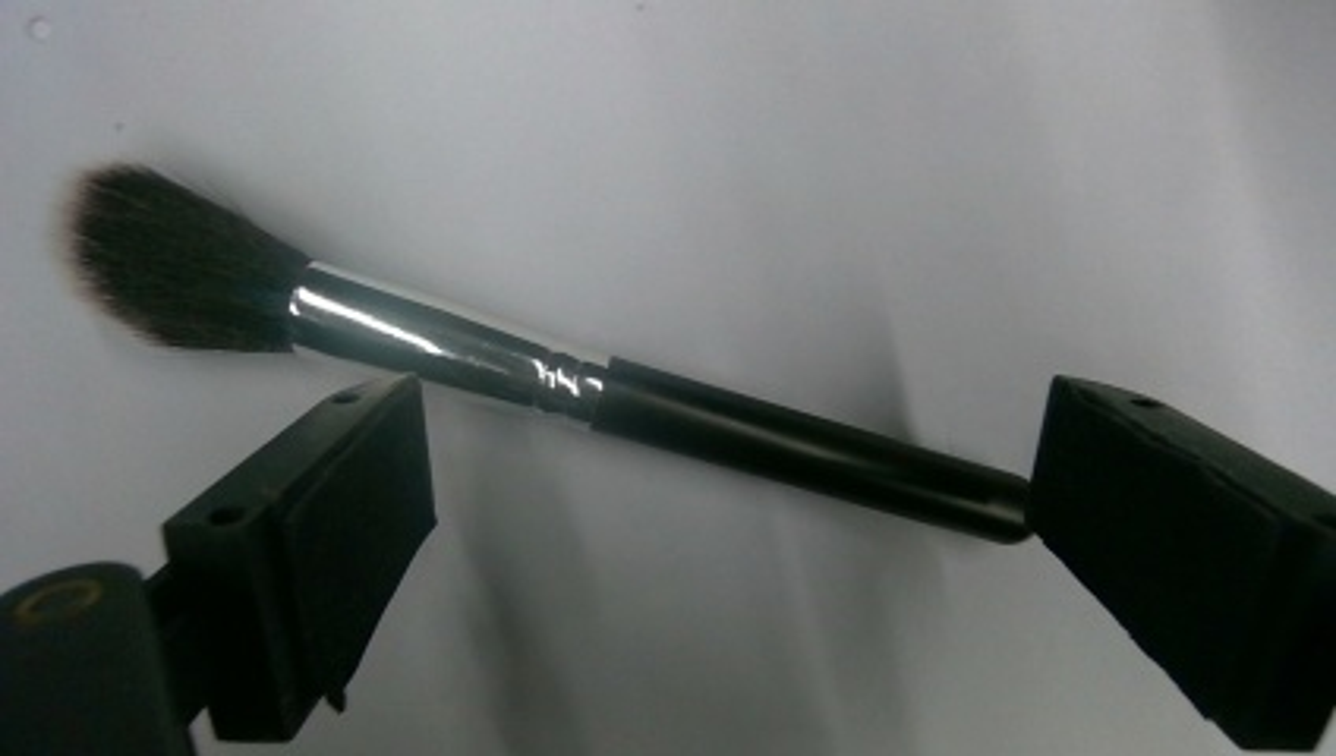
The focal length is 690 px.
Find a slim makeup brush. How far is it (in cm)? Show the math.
Pixel: (209, 288)
Endpoints: (72, 227), (862, 506)
Span in pixels = √((862 − 72)² + (506 − 227)²) = 838 px
Physical span ≈ 12.7 cm
Depth = focal length × physical span ÷ span in pixels = 690 × 12.7 ÷ 838 = 10.5 cm
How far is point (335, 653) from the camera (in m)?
0.068
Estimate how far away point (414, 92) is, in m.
0.106
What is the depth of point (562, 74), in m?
0.108
